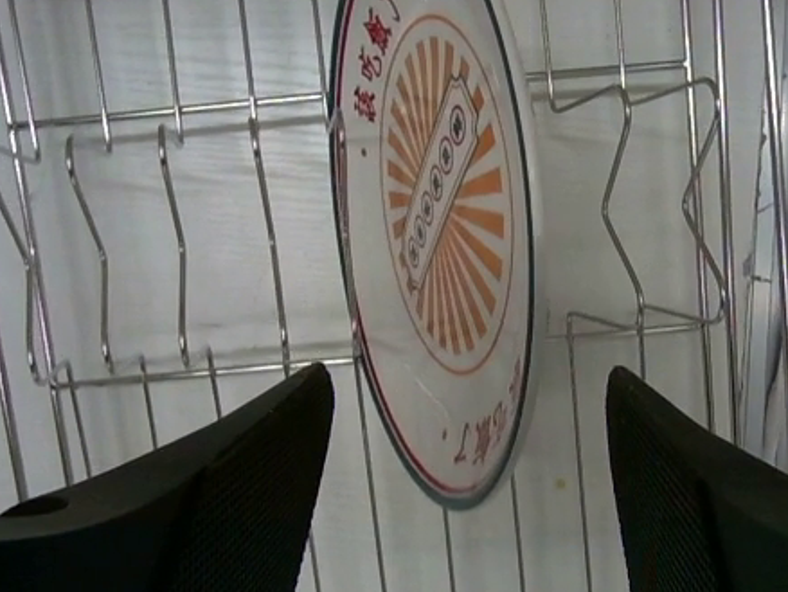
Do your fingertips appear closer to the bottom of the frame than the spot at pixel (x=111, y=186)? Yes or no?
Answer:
yes
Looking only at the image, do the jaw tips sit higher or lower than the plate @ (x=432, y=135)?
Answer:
lower
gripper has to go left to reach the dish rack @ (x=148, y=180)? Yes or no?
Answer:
yes
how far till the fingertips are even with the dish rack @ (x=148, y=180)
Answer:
approximately 6.2 inches
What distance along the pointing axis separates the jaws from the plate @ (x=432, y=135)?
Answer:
approximately 3.7 inches
